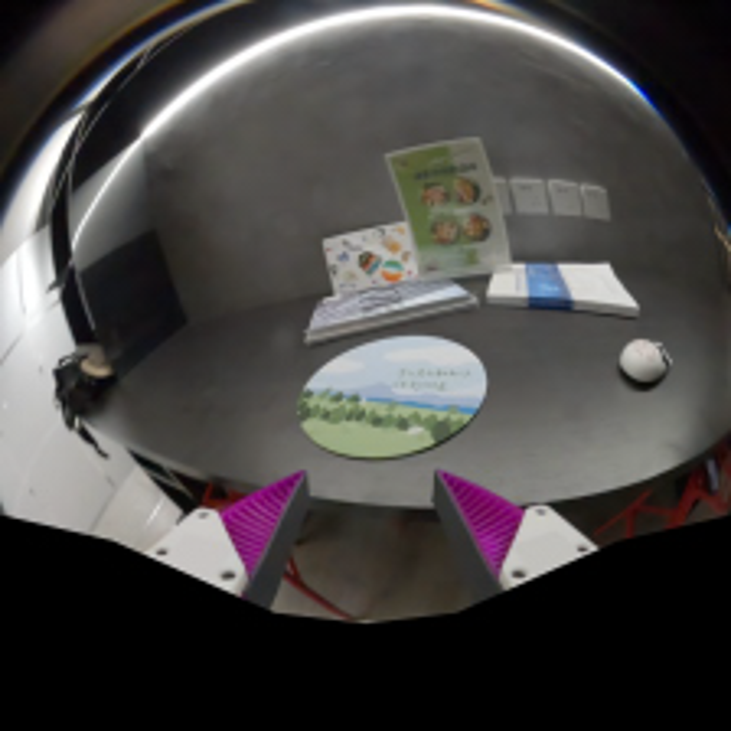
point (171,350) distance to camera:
750 mm
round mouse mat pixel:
(396,396)
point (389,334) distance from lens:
451 mm
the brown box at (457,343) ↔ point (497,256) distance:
Not in view
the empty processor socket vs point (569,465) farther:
Empty processor socket not visible
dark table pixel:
(230,376)
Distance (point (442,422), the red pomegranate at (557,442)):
Not in this picture
